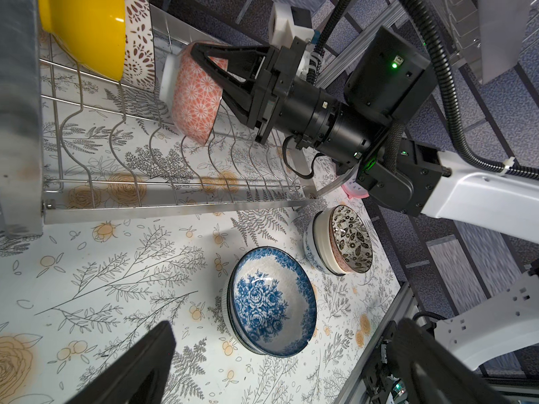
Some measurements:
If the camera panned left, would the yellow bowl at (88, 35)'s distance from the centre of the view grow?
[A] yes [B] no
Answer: B
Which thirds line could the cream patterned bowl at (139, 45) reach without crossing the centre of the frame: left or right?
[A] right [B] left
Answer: B
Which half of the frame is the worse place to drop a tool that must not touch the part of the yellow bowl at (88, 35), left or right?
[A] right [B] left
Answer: B
